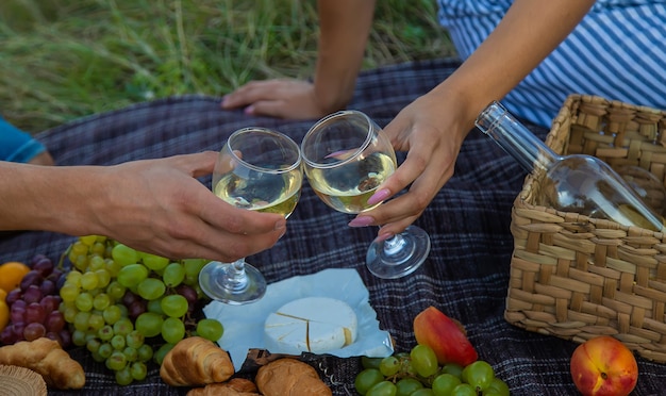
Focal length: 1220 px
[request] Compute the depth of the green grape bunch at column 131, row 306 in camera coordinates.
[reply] about 4.3 feet
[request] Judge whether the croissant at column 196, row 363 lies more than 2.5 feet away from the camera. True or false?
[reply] true
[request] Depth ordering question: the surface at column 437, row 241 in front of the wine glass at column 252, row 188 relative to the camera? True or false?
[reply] false
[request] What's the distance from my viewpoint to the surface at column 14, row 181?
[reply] about 3.9 feet
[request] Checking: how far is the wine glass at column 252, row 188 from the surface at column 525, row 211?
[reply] about 0.9 feet
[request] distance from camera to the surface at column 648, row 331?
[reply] about 4.1 feet
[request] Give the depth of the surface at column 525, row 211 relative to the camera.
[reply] about 4.0 feet
